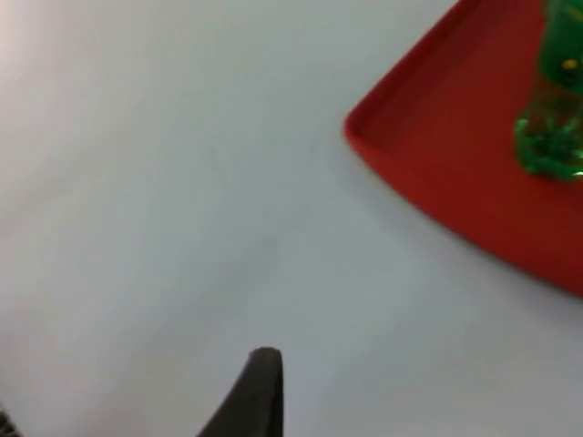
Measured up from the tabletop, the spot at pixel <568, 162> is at 19 mm.
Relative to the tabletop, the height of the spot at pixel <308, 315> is 0 mm.
